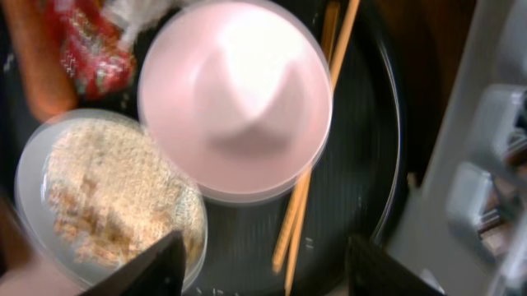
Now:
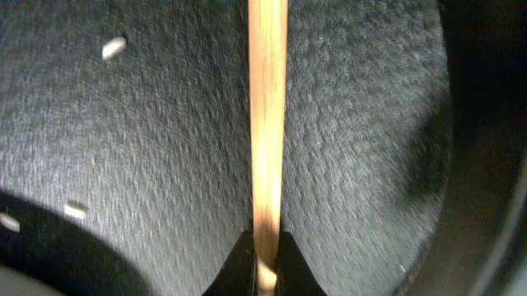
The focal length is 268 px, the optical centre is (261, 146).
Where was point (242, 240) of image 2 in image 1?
on the gripper
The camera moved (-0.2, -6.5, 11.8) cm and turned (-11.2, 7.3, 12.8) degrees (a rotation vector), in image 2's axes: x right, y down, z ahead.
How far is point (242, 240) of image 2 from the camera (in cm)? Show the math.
Same point in image 1: it moves with the camera, so can't triangulate
Estimated depth: about 8.3 cm
